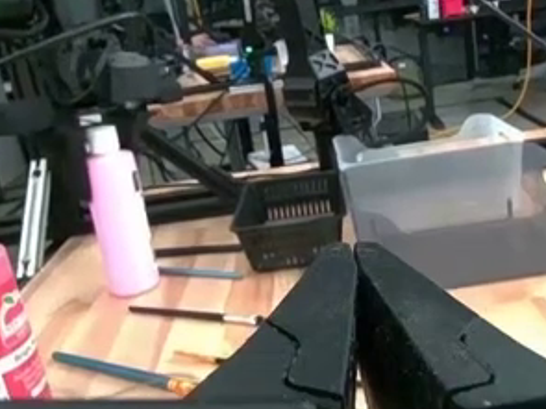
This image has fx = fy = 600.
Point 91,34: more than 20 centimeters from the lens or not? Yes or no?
yes

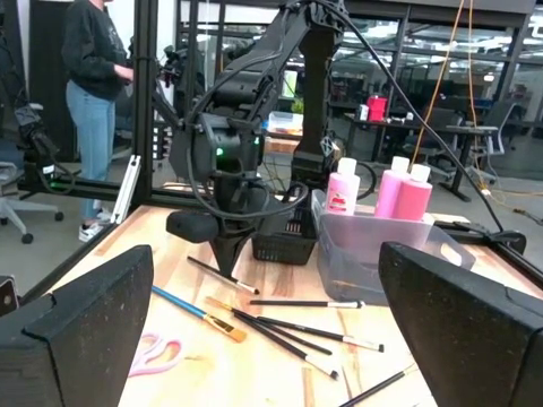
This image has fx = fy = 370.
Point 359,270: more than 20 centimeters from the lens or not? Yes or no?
yes

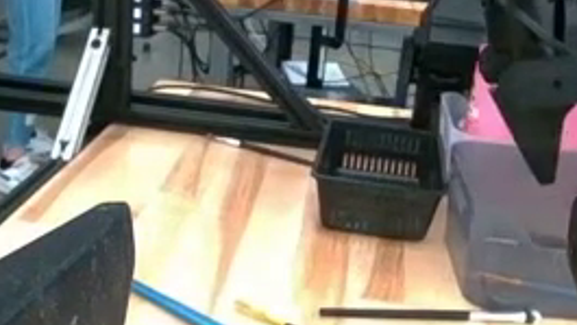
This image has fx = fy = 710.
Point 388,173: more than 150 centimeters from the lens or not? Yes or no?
no

